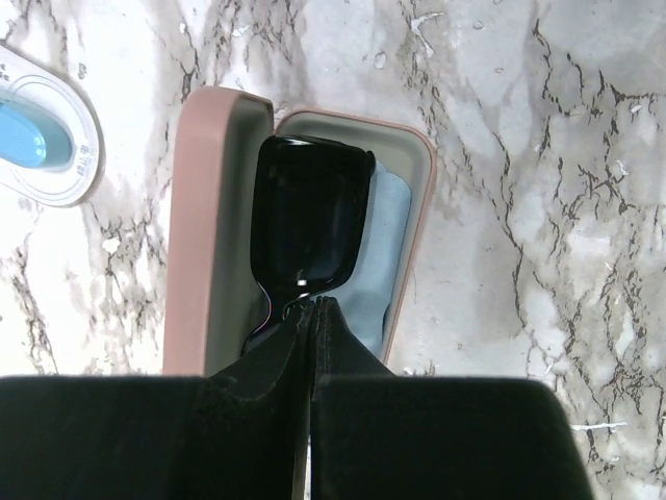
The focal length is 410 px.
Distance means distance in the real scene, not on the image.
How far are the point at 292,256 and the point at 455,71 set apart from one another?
9.9cm

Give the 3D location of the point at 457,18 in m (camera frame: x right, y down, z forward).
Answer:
(0.047, -0.092, 0.158)

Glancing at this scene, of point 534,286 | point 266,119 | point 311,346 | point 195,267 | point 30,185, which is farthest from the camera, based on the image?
point 30,185

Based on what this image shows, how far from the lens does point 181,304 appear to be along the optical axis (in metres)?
0.124

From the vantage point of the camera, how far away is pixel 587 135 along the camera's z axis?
15.7 cm

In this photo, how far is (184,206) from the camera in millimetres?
114

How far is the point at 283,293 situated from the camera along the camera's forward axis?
0.548 ft

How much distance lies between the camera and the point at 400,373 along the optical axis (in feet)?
0.668

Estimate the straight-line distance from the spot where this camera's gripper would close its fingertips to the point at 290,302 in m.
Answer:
0.023

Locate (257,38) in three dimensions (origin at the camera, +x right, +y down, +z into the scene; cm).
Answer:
(-3.5, -9.6, 17.9)

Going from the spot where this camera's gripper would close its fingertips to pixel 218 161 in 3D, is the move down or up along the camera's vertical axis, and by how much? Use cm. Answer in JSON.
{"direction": "up", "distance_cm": 4.4}

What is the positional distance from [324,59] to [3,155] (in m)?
0.173

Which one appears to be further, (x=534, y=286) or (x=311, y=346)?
(x=534, y=286)

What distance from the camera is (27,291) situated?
25.7cm

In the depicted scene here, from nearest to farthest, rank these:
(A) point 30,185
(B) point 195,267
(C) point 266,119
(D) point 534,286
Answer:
1. (B) point 195,267
2. (C) point 266,119
3. (D) point 534,286
4. (A) point 30,185

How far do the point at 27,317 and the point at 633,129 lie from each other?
34.4cm

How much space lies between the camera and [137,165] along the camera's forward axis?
21.2cm

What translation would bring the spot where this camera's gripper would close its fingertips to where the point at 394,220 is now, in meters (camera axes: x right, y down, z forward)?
(0.033, -0.034, 0.029)

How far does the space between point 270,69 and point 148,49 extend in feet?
0.209

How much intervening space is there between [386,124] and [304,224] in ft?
0.188

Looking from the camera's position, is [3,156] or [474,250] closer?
[474,250]

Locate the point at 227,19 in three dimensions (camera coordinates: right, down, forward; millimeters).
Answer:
(-49, -105, 180)

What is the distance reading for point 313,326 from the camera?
11.1 centimetres

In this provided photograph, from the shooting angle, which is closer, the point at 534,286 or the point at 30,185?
the point at 534,286

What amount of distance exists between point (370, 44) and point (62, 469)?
0.176 m

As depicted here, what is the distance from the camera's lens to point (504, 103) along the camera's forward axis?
0.529 feet

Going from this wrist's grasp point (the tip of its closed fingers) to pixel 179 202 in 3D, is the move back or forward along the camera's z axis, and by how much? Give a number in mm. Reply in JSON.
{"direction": "back", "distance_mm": 35}
